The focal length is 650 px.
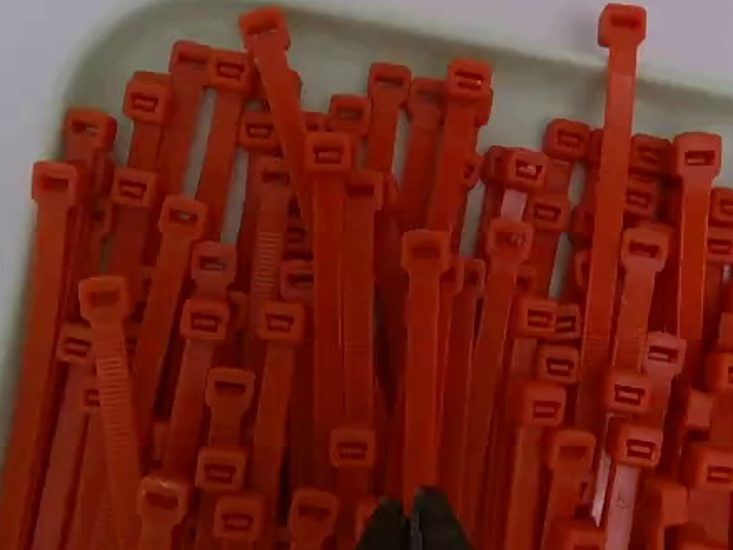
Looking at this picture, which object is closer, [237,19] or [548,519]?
[548,519]

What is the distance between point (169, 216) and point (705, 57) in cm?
12.8

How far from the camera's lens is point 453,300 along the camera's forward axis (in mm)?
133

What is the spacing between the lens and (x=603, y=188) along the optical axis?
137mm

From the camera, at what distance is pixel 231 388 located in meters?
0.134

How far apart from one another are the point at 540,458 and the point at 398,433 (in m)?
0.029

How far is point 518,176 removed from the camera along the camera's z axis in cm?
14.2

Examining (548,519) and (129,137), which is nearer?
(548,519)

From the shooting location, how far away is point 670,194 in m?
0.144

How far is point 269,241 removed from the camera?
0.139m

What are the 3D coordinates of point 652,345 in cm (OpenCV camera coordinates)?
(6.0, 1.5, 13.3)

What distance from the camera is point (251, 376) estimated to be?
133 mm

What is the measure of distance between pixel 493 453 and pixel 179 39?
0.113 metres

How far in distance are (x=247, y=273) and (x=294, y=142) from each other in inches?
1.16

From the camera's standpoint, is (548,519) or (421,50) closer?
(548,519)

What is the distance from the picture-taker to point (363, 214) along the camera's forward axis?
0.444 feet

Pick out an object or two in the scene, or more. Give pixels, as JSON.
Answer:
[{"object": "cable ties", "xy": [428, 320]}]

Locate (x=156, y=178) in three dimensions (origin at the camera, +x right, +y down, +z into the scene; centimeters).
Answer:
(-4.4, -2.0, 13.9)
